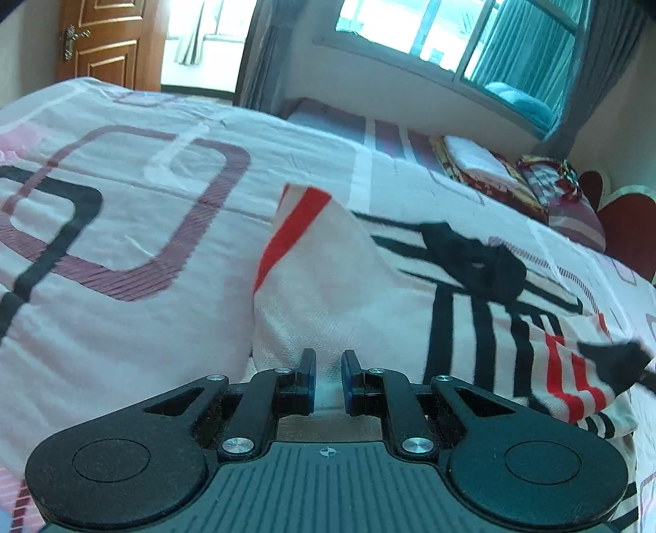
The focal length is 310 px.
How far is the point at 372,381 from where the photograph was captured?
4.04 inches

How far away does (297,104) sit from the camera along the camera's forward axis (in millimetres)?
1589

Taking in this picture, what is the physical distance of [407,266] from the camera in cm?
27.5

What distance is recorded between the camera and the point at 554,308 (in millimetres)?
310

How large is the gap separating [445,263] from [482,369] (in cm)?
12.8

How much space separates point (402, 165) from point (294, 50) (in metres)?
1.55

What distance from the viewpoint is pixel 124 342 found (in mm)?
159

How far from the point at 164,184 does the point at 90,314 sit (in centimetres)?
16.3

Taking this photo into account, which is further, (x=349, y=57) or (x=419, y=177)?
(x=349, y=57)

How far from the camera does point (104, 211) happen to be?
220mm

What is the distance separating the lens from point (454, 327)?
0.22 m

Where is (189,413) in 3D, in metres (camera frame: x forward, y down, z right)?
(0.069, 0.034, -0.036)

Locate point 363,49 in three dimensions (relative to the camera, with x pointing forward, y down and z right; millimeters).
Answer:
(1413, -1362, 198)

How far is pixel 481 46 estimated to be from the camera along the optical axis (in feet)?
7.11

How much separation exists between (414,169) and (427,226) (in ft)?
0.60

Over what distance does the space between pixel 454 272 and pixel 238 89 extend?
1919 millimetres

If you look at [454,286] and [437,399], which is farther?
[454,286]

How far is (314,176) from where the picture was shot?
0.35 m

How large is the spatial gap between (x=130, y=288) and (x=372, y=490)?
206 mm

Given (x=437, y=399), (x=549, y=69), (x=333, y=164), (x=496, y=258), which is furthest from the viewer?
(x=549, y=69)

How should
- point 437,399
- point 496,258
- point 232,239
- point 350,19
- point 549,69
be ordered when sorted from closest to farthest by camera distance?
point 437,399
point 232,239
point 496,258
point 350,19
point 549,69

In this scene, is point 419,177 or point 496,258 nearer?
point 496,258

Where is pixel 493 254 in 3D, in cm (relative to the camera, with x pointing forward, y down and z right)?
(34.1, -3.4, 20.3)
